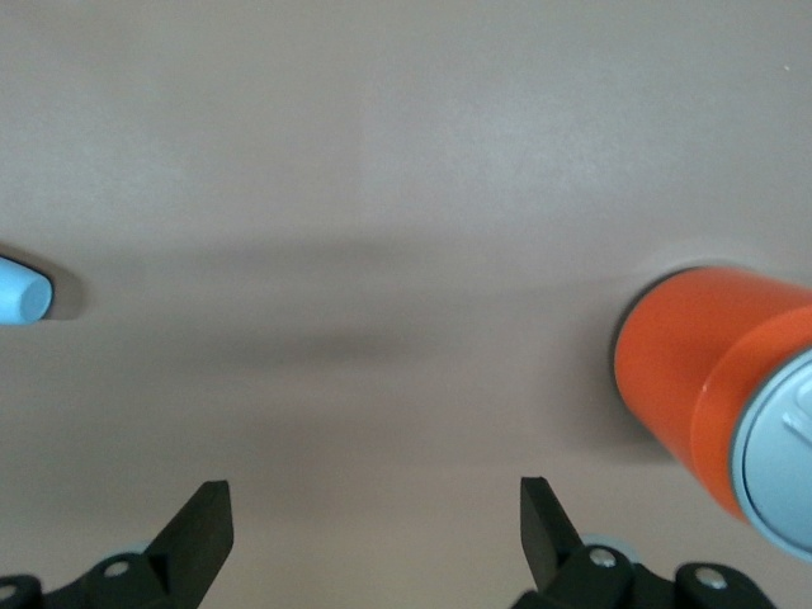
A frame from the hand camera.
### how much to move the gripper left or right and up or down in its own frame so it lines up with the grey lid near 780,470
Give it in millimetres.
right 248, down 61

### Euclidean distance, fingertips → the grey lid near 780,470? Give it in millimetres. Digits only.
290

